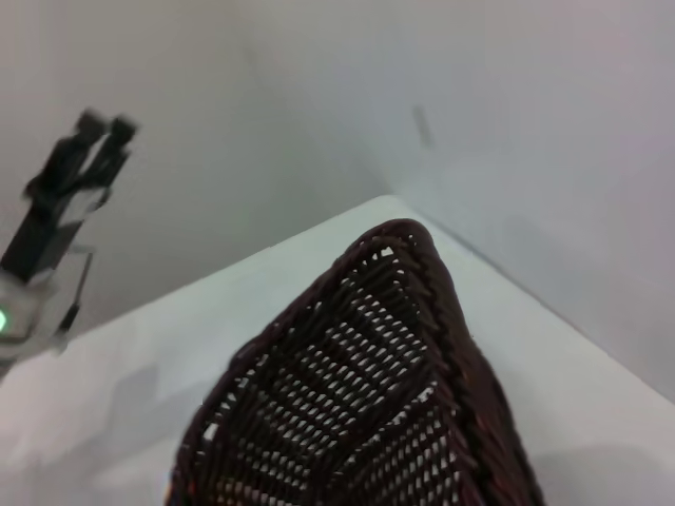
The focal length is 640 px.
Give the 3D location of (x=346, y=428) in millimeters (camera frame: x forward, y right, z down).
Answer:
(491, 1, 134)

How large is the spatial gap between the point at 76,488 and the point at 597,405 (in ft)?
1.539

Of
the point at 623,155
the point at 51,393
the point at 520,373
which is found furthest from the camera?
the point at 51,393

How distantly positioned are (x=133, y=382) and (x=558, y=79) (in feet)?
1.808

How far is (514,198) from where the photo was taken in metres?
0.535

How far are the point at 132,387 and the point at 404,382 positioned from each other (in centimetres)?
36.5

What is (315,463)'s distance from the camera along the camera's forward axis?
19.17 inches

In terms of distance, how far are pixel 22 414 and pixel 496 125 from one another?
0.615 m

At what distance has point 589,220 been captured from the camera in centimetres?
44.3

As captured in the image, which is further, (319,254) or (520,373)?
(319,254)

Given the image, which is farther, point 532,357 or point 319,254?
point 319,254

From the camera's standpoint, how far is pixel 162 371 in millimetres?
719

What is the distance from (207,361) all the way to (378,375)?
0.279 meters

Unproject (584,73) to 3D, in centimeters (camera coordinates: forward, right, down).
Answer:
(37.1, 13.8, -10.5)

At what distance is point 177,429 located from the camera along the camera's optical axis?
0.625 metres

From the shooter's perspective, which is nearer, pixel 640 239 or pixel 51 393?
pixel 640 239

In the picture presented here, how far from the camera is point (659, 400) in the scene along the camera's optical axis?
467 millimetres

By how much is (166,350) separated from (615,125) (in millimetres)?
563

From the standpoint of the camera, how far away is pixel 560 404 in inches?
19.56

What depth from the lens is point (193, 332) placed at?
765 millimetres

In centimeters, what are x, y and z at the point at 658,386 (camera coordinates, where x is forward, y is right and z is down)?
(46.5, 22.6, 9.5)

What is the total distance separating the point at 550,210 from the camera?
1.601 ft

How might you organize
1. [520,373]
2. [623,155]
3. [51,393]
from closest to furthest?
[623,155] → [520,373] → [51,393]
